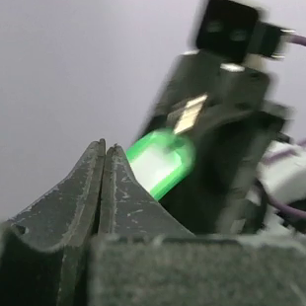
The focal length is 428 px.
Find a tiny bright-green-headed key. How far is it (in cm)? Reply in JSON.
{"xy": [161, 160], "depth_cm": 15.4}
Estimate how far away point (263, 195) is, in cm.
39.6
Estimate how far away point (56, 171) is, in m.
0.860
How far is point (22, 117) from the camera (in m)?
0.875
